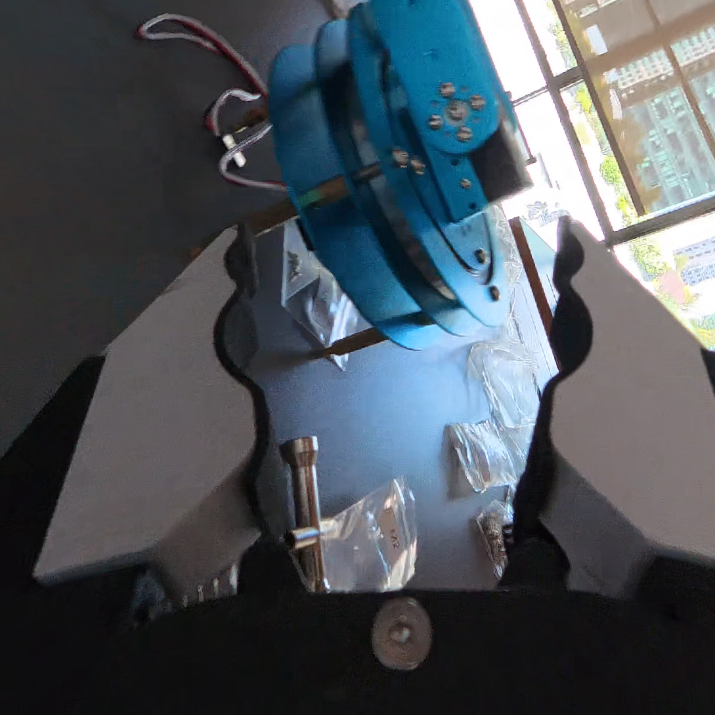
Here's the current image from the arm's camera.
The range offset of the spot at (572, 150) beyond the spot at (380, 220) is three thousand two hundred twenty-four millimetres.
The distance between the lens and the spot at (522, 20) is three thousand four hundred seventy-seven millimetres.
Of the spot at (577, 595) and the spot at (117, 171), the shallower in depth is the spot at (577, 595).
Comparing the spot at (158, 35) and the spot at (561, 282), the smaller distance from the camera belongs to the spot at (561, 282).
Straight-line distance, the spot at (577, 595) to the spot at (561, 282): eighty millimetres.
